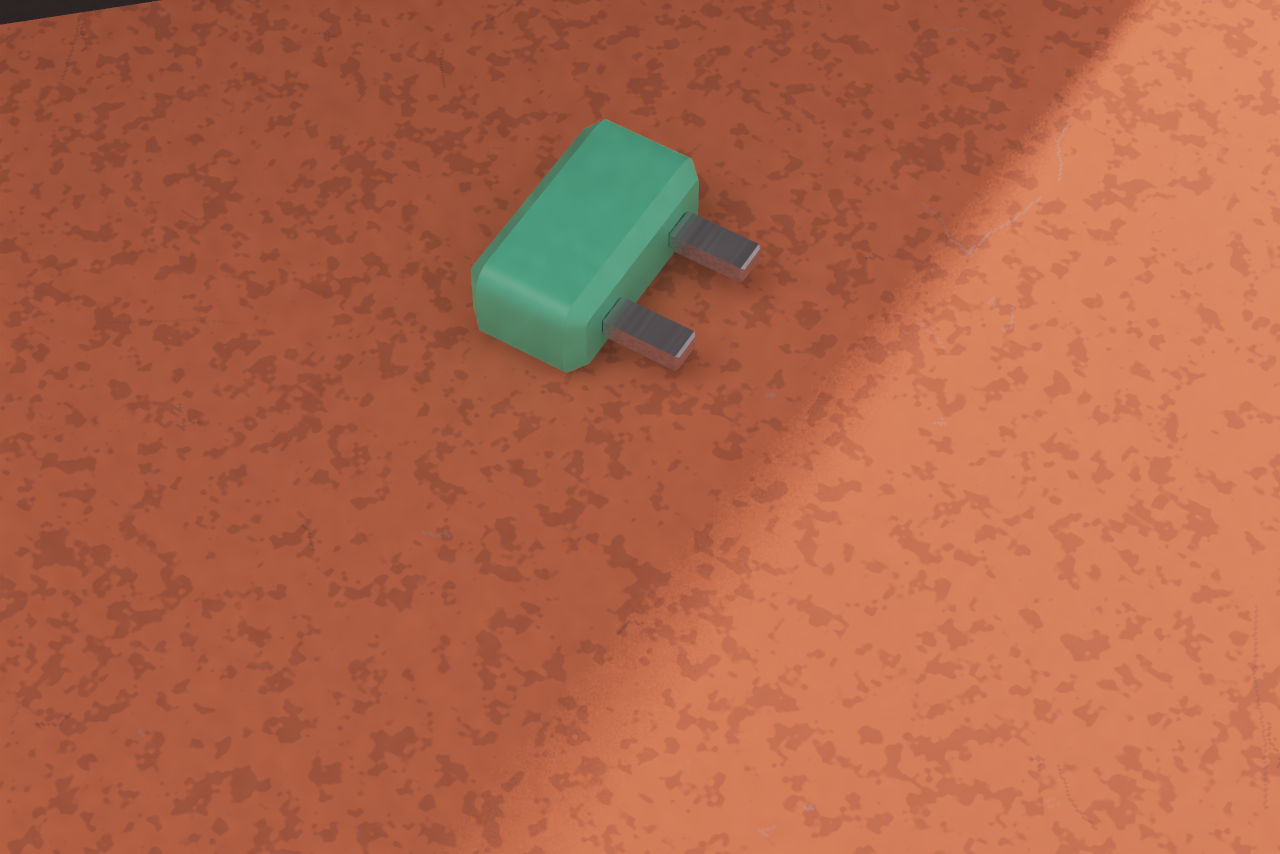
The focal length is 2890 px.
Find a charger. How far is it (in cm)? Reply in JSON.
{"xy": [600, 253], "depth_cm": 48.8}
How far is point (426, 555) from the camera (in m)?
0.475
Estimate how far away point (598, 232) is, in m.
0.491
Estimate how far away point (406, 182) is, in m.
0.520
